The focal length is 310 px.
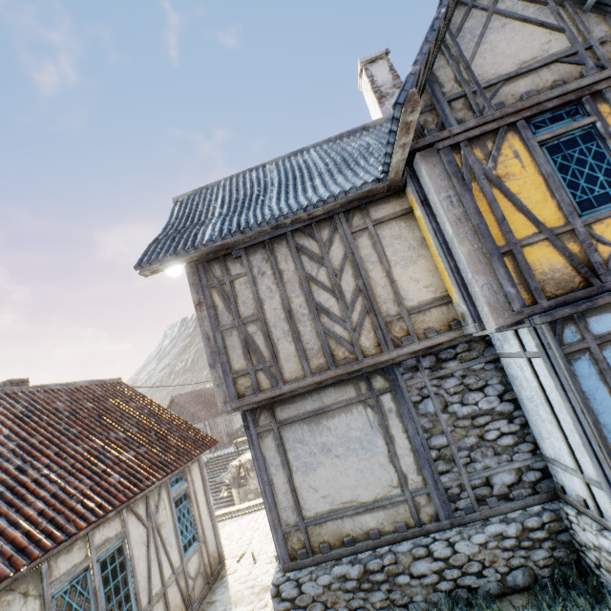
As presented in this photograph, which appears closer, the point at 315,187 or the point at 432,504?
the point at 432,504

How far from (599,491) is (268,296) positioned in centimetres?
564

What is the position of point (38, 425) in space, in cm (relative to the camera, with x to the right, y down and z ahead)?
(-585, 263, 670)

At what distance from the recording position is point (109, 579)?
203 inches

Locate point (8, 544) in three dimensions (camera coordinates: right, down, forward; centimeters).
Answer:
(-408, 328, 419)

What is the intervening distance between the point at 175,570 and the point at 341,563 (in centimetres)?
388

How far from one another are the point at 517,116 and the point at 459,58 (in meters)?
1.41

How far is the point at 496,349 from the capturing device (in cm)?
560

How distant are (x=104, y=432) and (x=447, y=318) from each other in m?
8.25

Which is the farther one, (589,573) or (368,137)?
(368,137)

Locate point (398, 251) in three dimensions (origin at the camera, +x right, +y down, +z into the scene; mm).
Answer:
(1708, -990, 5605)

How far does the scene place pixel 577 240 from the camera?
14.4 feet

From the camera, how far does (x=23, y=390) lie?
7566 millimetres

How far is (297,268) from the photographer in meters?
5.82

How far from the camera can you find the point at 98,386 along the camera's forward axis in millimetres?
9711

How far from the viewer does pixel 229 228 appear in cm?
577

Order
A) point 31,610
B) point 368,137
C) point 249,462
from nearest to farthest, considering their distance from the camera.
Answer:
point 31,610, point 368,137, point 249,462

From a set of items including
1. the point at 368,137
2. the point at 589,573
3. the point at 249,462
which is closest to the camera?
the point at 589,573

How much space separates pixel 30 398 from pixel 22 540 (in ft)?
14.3

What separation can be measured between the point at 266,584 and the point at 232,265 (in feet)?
23.7

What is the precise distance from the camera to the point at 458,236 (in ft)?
15.2

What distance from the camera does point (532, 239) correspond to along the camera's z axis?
4.43m

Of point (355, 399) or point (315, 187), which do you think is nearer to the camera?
point (355, 399)
